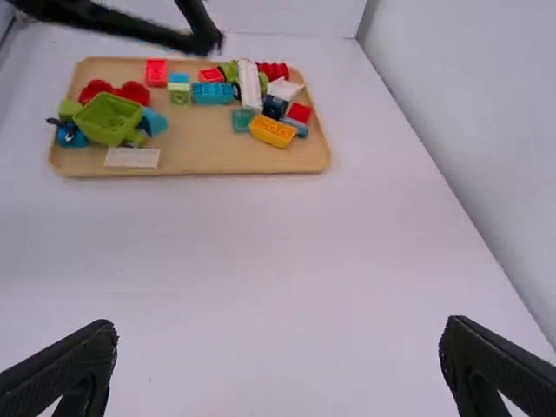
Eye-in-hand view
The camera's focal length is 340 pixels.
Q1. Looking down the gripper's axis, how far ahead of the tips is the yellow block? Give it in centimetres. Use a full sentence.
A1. Measured along the approach axis, the fingertips are short of the yellow block by 43.9 cm.

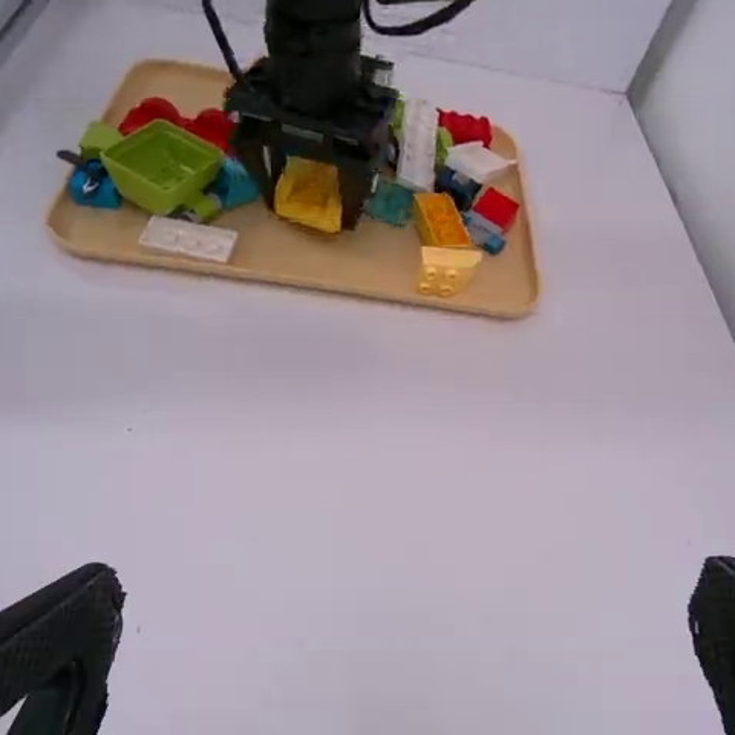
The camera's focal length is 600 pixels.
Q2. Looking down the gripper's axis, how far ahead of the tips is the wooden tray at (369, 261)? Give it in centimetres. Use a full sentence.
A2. Measured along the approach axis, the fingertips are short of the wooden tray by 40.6 cm.

